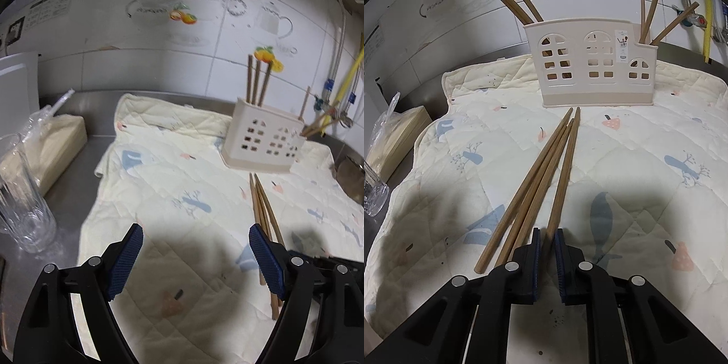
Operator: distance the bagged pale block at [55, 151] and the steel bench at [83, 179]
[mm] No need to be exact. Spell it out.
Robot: seventy-seven millimetres
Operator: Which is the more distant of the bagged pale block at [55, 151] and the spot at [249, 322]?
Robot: the bagged pale block at [55, 151]
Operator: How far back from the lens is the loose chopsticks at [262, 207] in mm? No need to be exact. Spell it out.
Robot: two hundred sixty-eight millimetres
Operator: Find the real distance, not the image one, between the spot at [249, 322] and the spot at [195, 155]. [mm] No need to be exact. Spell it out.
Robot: three hundred twenty-two millimetres
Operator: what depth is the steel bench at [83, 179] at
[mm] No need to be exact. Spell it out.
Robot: two hundred seventy-nine millimetres
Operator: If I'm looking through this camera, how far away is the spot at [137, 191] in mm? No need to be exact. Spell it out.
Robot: two hundred sixty millimetres
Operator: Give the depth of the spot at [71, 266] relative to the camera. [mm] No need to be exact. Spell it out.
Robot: one hundred fifty-seven millimetres
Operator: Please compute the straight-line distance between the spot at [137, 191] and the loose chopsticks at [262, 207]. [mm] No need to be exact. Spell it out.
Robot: two hundred eight millimetres
